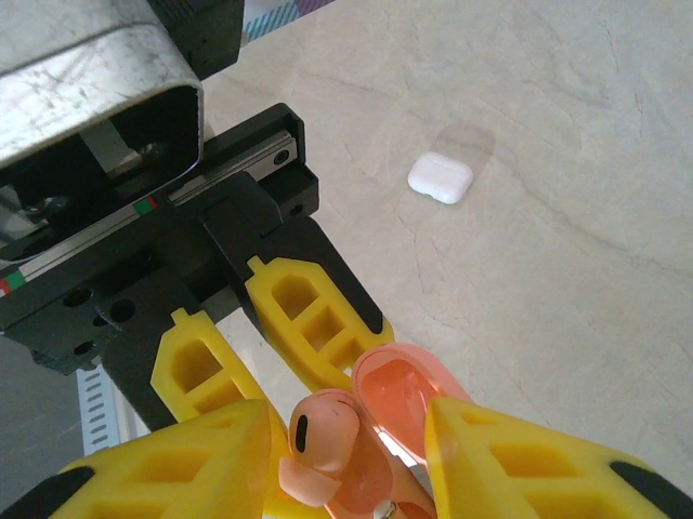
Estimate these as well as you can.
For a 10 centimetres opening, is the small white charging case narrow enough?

yes

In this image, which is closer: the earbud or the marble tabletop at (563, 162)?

earbud

